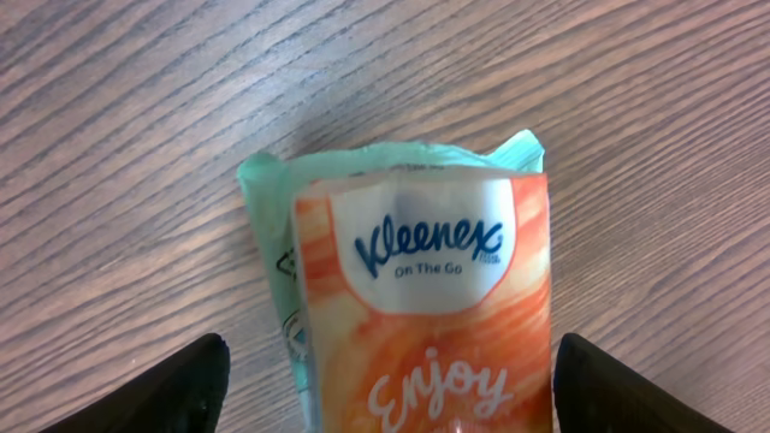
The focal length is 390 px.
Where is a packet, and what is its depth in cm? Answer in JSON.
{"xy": [424, 241], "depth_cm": 7.6}
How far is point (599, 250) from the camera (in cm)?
22.9
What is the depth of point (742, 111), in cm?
22.6
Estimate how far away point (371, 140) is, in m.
0.194
